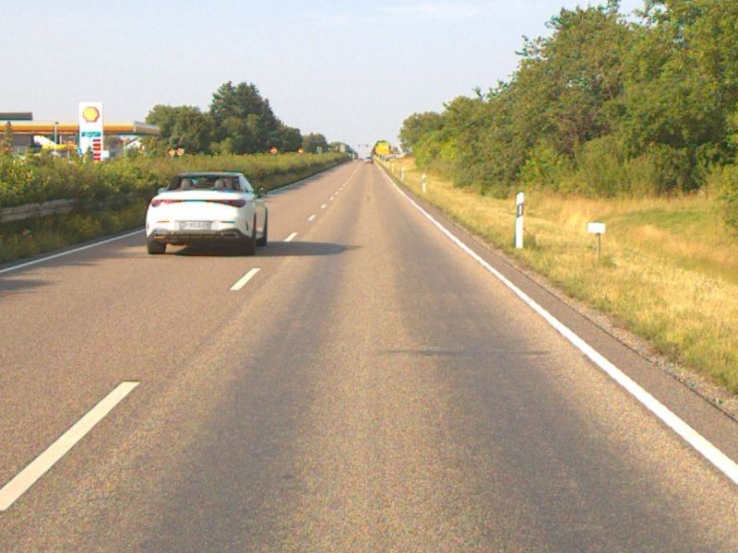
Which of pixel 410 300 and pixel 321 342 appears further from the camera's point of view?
pixel 410 300

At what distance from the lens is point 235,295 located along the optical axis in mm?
17773

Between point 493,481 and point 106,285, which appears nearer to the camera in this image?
point 493,481

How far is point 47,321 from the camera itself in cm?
1497

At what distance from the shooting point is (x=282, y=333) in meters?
13.7

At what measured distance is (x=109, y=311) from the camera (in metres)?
15.9

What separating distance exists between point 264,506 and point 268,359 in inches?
203

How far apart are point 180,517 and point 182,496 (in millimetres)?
416

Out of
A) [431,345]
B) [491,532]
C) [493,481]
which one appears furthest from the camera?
[431,345]

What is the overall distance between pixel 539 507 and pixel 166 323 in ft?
27.4

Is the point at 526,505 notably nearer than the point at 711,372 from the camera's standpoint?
Yes

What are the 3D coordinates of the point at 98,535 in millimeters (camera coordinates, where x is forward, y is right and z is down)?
(6159, -1099, 997)

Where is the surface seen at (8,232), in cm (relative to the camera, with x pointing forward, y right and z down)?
(2621, -630, -74)

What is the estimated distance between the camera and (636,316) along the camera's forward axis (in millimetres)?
15009

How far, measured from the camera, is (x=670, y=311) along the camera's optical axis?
54.2 feet

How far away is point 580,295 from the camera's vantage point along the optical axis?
18.3 metres

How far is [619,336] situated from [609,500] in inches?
285

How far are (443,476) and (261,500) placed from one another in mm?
1081

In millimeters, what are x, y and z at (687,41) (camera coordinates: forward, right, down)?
(68219, 14770, -10343)

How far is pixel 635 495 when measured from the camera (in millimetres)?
7051

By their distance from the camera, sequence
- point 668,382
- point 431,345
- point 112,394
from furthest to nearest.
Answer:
1. point 431,345
2. point 668,382
3. point 112,394

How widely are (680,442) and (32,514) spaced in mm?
3674

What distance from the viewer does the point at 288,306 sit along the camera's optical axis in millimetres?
16566
